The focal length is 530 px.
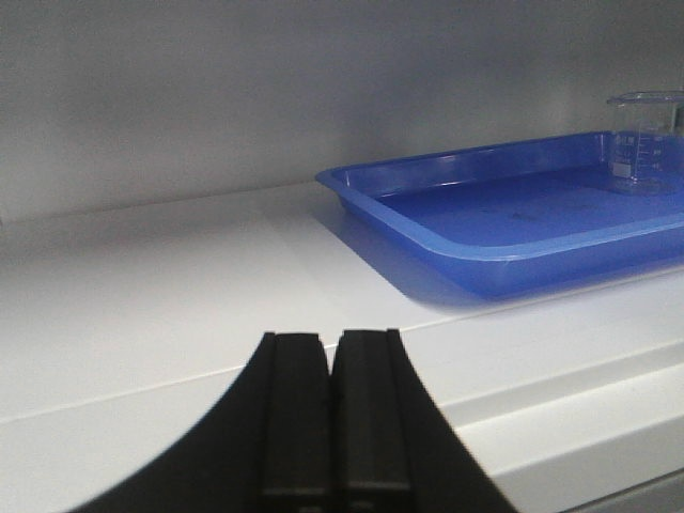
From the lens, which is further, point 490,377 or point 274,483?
point 490,377

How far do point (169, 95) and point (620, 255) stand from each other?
0.425 m

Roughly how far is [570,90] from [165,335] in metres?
0.595

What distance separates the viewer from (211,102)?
54.0 cm

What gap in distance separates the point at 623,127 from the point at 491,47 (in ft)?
0.769

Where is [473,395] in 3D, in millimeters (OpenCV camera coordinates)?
(53, 60, 195)

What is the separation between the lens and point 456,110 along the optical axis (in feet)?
2.045

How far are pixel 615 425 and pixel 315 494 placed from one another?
0.154m

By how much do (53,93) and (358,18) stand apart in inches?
12.15

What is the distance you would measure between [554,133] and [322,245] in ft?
1.428

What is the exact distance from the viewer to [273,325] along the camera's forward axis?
10.42 inches

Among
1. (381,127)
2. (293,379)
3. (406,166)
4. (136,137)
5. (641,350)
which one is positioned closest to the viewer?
(293,379)

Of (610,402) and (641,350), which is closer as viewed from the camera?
(610,402)

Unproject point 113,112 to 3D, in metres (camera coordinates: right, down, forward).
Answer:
(-0.210, -0.116, 0.514)

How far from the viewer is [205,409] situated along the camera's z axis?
0.210 metres

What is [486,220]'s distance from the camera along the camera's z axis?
0.396 m

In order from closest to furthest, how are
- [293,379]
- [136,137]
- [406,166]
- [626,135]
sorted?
1. [293,379]
2. [626,135]
3. [406,166]
4. [136,137]

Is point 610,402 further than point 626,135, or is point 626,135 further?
point 626,135

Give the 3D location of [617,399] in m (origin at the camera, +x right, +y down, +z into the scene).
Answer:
(0.105, 0.061, 0.194)

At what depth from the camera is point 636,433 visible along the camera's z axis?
180 mm

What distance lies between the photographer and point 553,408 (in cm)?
19.1

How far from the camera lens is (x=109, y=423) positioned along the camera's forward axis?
0.196 m

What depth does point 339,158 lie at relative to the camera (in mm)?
597
